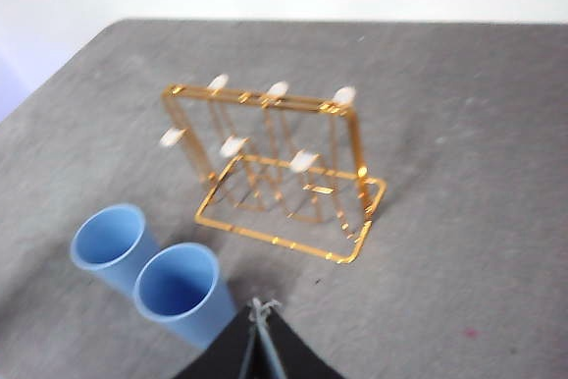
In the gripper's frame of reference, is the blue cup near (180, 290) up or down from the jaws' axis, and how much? Down by 16.1 cm
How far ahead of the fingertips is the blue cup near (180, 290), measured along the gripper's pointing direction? Roughly 31.5 cm
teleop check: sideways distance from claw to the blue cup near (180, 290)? Left by 8.7 cm
